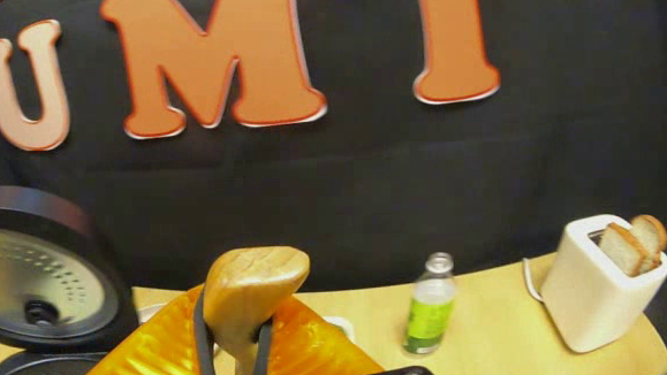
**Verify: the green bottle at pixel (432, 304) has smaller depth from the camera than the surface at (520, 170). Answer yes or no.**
yes

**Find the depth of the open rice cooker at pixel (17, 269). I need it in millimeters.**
274

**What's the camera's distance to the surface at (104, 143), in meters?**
0.633

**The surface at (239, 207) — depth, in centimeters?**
67.6

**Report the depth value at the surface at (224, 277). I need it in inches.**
4.4

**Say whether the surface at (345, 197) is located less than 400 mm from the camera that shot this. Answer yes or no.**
no

